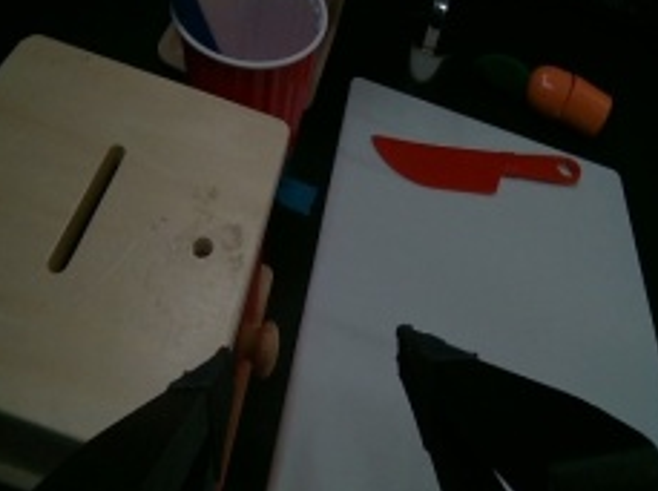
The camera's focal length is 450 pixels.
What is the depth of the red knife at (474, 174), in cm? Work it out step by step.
Real size ≈ 3.6 cm
Edge pixels: (473, 189), (477, 149)
Apparent size = √((477 - 473)² + (189 - 149)²) = 40 px
Depth = focal length × real size / apparent size = 450 × 3.6 / 40 = 40.5 cm
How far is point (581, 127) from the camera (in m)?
0.44
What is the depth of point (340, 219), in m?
0.35
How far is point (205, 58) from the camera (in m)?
0.25
